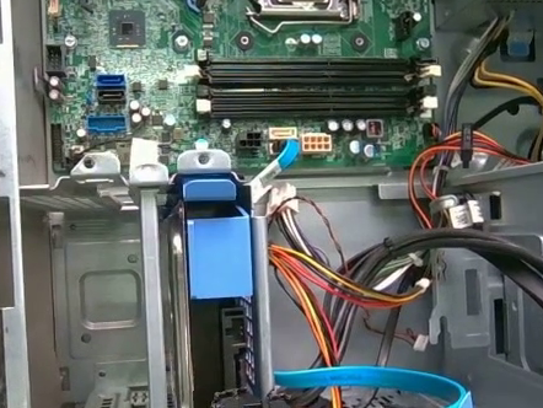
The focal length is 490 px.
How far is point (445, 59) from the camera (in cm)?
33.4
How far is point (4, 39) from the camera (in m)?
0.142
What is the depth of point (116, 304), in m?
0.310
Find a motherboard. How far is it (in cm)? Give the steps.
Location: (235, 39)
Edges: (45, 51), (430, 47)
Span in the image = sqrt((430 - 45)^2 + (51 - 47)^2) = 385 px
True span: about 24.6 cm
Depth = focal length * true span / span in the image = 490 * 24.6 / 385 = 31.3 cm
